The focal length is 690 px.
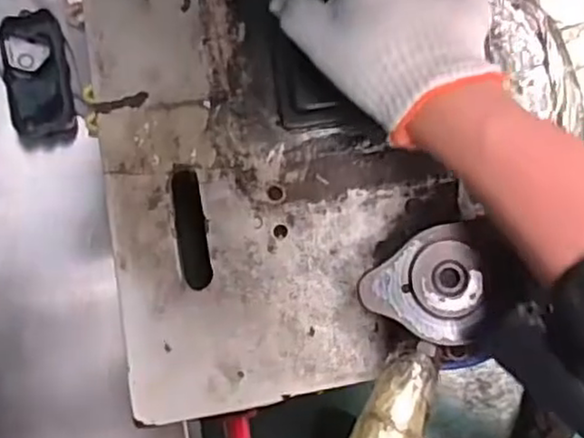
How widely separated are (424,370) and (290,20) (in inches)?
8.44

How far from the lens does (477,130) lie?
0.32 m

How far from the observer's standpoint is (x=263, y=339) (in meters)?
0.44

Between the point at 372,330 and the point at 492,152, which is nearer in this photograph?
the point at 492,152

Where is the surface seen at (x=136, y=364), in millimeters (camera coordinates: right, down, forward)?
(-97, 91, 448)

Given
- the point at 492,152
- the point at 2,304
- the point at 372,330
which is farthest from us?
the point at 2,304

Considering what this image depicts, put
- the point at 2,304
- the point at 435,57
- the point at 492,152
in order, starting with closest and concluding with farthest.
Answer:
the point at 492,152
the point at 435,57
the point at 2,304

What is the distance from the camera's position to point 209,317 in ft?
1.47

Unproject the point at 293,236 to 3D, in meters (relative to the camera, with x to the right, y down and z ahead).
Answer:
(0.002, 0.011, 0.449)

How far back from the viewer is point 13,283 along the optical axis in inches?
24.24

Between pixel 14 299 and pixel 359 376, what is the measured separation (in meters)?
0.33

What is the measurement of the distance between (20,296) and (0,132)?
0.14 metres

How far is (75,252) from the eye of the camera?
61.2 cm

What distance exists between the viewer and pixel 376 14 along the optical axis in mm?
363

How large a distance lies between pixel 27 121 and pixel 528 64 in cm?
42.3

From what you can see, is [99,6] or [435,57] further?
[99,6]

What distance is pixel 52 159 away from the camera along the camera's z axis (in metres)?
0.62

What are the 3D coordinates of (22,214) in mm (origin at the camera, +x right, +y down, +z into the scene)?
(-232, -6, 617)

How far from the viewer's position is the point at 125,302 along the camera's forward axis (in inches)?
17.76

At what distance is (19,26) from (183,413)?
0.38 meters

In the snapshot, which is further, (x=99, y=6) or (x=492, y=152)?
(x=99, y=6)

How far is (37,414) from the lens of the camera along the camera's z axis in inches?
23.94

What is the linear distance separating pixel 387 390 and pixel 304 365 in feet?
0.28
